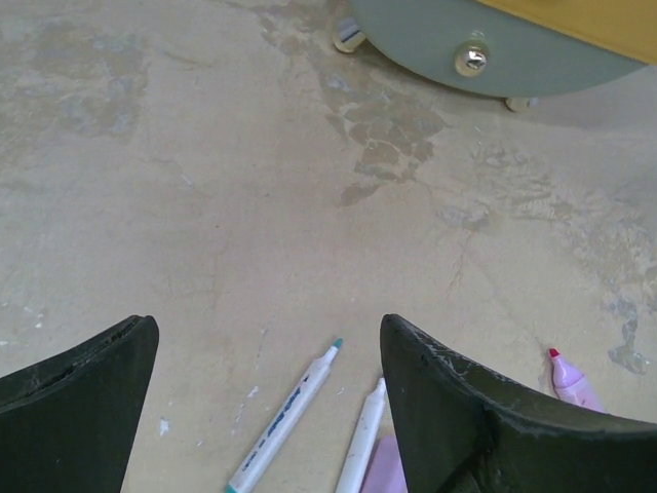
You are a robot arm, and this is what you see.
In the camera image, which side of the pink pen at pixel [575, 390], left or right, is the one farther from the gripper?
right
In 'from the camera, the white pen at pixel [275, 433] is on the ___ of the pink pen at pixel [575, 390]', which option is incorrect, right or left?
right
